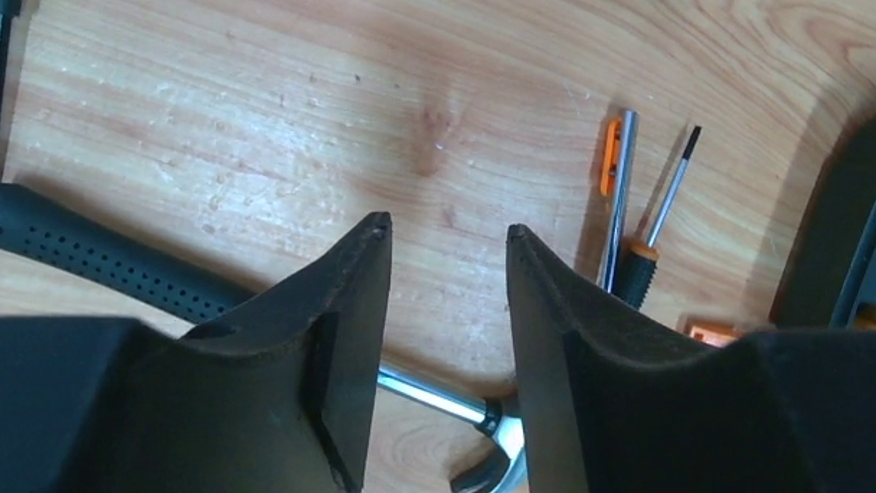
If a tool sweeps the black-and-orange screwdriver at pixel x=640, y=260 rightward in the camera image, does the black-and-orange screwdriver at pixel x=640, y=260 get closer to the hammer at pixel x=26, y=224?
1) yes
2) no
2) no

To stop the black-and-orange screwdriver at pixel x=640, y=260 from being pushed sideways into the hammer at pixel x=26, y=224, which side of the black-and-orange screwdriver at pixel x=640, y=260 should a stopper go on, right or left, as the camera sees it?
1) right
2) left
2) left

